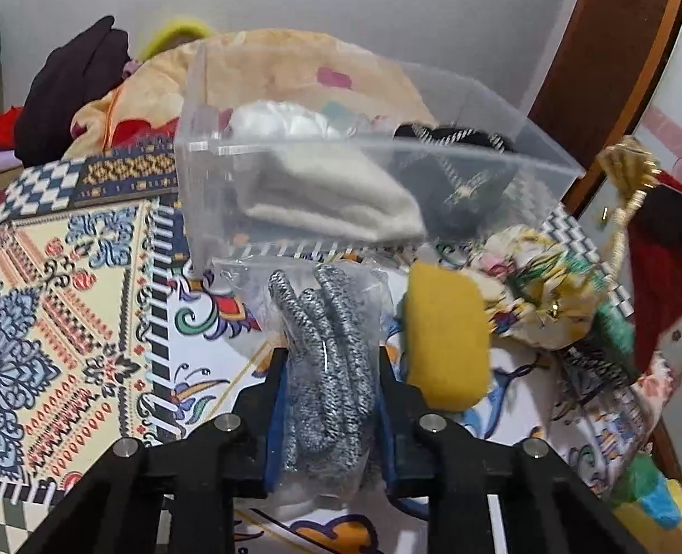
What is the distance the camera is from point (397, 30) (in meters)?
1.359

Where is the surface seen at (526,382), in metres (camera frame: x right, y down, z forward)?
(0.103, 0.058, 0.162)

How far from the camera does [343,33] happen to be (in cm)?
131.1

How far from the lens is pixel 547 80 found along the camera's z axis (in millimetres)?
1700

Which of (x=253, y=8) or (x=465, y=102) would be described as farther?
(x=253, y=8)

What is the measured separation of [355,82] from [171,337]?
24.6cm

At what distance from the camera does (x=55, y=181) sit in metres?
0.189

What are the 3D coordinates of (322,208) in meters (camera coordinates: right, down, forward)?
(-0.009, -0.033, 0.162)

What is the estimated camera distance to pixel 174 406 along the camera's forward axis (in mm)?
124

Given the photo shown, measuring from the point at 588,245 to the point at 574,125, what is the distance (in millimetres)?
2020

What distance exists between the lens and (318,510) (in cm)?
10.9

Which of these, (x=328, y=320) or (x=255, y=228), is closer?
(x=328, y=320)

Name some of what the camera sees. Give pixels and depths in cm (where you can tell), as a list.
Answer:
- yellow sponge (447, 336): 13.6 cm
- clear plastic bin (375, 151)
- boldly patterned blanket (52, 302): 13.5 cm
- white cloth (331, 190): 15.3 cm
- black patterned pouch (459, 178): 16.8 cm

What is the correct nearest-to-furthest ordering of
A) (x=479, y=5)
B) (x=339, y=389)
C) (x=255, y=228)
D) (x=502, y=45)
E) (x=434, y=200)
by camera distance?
(x=339, y=389), (x=255, y=228), (x=434, y=200), (x=479, y=5), (x=502, y=45)

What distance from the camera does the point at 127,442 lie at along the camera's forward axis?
0.208ft

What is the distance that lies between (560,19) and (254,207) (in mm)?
2519

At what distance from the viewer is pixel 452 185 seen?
17.2cm

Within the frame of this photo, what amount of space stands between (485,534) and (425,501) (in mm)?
88
